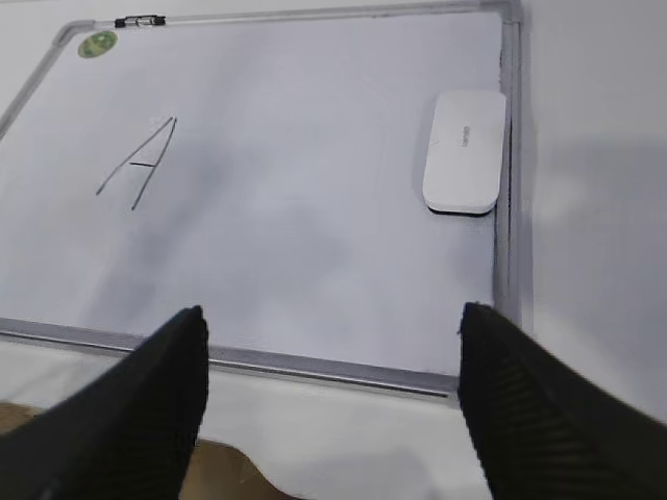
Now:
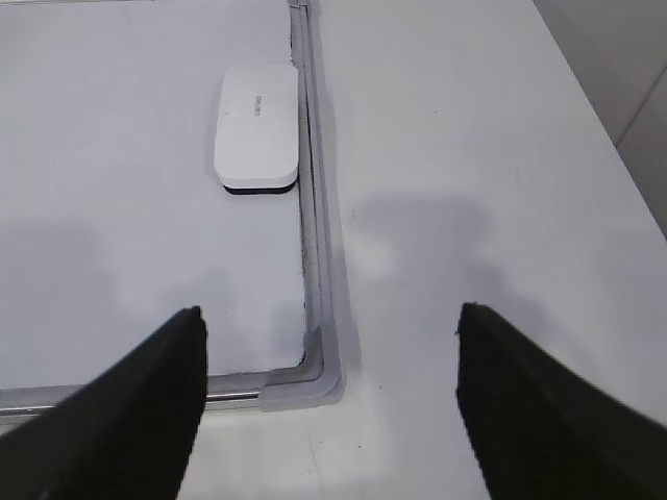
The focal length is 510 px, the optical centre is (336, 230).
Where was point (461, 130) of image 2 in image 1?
out of view
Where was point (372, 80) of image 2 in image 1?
[581, 103]
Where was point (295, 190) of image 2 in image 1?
[492, 215]
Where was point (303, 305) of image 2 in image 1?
hidden
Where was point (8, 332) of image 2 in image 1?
[266, 309]
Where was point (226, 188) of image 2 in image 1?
[430, 209]
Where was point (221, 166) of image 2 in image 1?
[428, 193]
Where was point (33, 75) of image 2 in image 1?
[281, 94]
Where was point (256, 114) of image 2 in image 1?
[464, 144]
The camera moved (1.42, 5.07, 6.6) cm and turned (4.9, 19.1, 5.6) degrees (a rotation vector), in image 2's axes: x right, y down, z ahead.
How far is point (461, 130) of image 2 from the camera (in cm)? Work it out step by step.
In image 1: out of view, so can't triangulate
Depth by eye ≈ 44.5 cm
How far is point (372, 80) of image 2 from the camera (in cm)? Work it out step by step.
In image 1: (581, 103)
Lens distortion: small
Corrected for the turn = (581, 103) rotated by (-4.9, -19.1, -5.6) degrees = (383, 145)
Shift in y = 145 − 80 = 65 px
Pixels from centre = 145 − 230 = -85 px
Depth = (focal length × move down − pixels from centre × move ahead) ÷ shift = (510 × 5.07 − (-85) × 6.6) ÷ 65 = (2585.7 − (-561)) ÷ 65 = 3146.7 ÷ 65 = 48.4 cm
